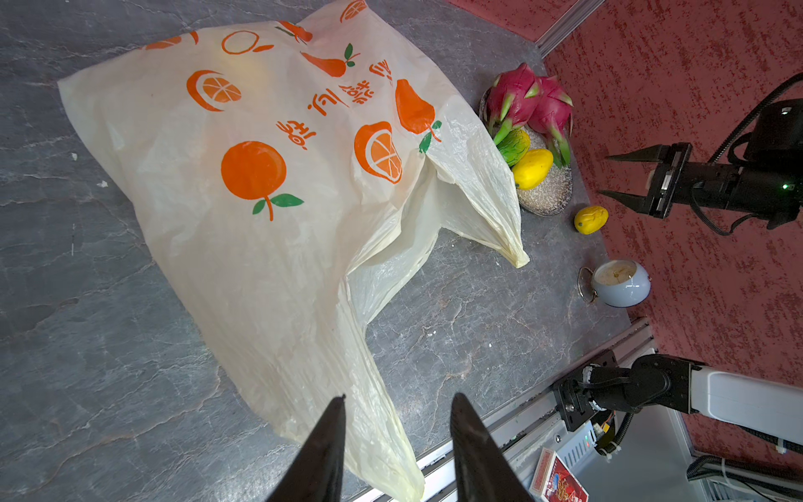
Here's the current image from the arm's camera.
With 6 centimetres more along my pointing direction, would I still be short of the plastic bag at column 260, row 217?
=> Yes.
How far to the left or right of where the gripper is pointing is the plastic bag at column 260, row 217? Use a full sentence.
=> Laterally, the plastic bag at column 260, row 217 lies away from the gripper tips by 0.090 metres to the left.
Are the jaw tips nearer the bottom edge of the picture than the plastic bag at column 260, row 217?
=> Yes.
